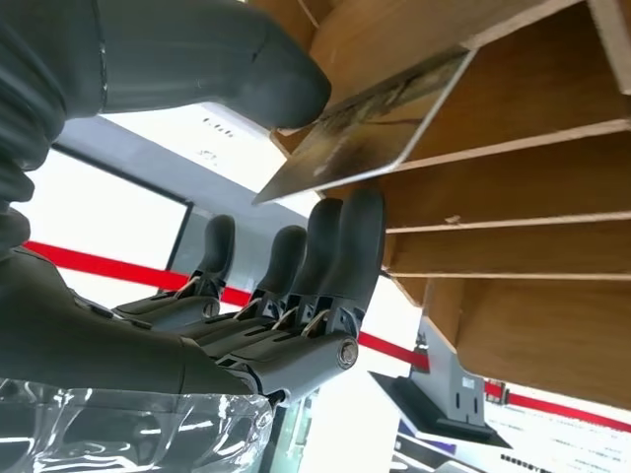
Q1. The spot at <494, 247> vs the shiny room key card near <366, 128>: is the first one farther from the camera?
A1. yes

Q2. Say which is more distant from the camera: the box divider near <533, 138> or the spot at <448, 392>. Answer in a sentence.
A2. Between the spot at <448, 392> and the box divider near <533, 138>, the one that lies farther from the camera is the spot at <448, 392>.

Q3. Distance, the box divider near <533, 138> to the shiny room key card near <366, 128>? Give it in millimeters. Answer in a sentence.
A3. Taking depth into account, the box divider near <533, 138> and the shiny room key card near <366, 128> are 39 millimetres apart.

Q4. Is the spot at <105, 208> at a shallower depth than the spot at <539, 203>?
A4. no

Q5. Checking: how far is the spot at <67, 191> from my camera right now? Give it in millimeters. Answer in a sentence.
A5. The spot at <67, 191> appears at a camera distance of 2971 millimetres.

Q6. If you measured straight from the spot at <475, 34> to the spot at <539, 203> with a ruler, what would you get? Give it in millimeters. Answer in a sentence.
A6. Taking depth into account, the spot at <475, 34> and the spot at <539, 203> are 49 millimetres apart.

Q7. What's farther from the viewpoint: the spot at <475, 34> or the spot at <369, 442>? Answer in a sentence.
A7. Comparing how far the spot at <475, 34> and the spot at <369, 442> are from the camera, the farther is the spot at <369, 442>.

